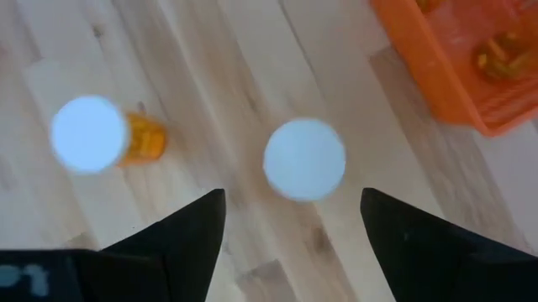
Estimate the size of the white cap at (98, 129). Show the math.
Actual size ≈ 4.7 cm
Endpoints: (54, 152), (124, 117)
Size in the image = sqrt((124 - 54)^2 + (152 - 117)^2) = 78 px
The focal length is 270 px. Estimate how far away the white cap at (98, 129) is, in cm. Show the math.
Distance = focal length * actual size / size in the image = 270 * 4.7 / 78 = 16.3 cm
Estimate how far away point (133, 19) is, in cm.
22.4
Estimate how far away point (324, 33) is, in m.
0.216
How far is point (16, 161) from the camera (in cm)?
22.8
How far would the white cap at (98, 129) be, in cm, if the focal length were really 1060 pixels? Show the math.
Distance = focal length * actual size / size in the image = 1060 * 4.7 / 78 = 63.9 cm
